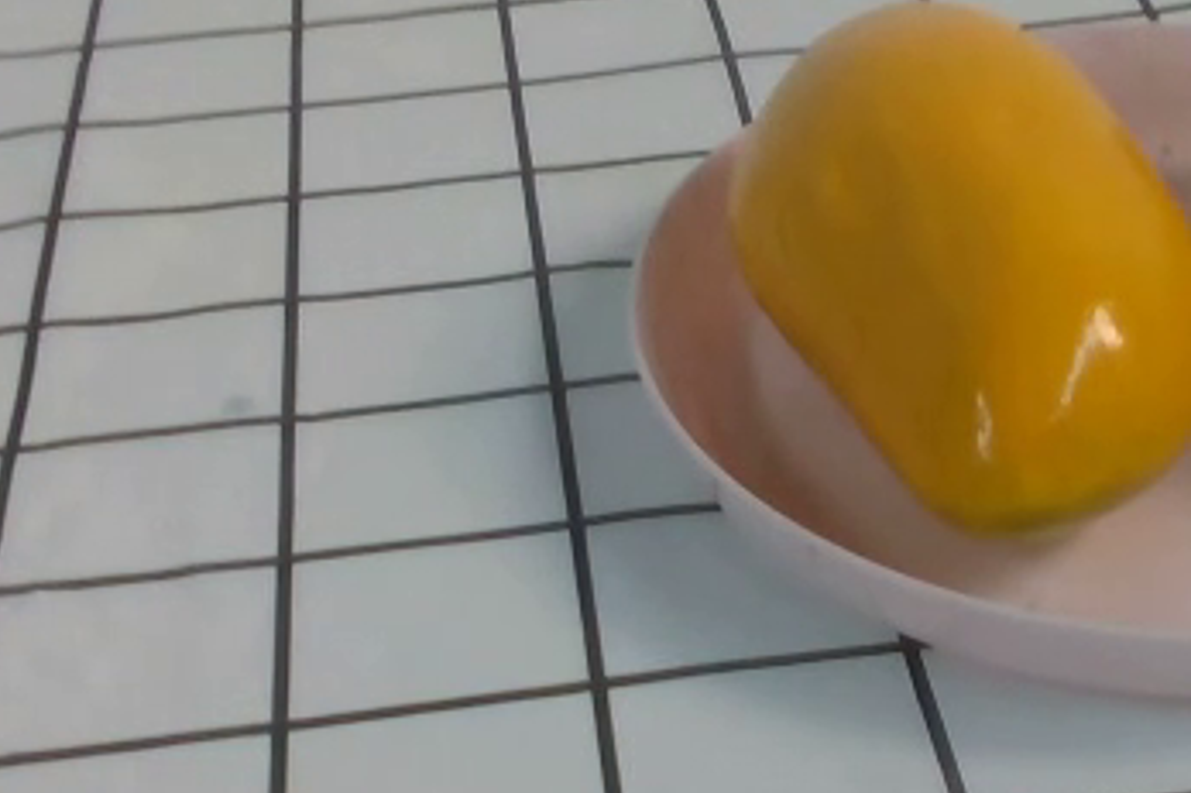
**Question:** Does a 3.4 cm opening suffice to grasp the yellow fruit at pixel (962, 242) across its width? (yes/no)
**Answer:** no

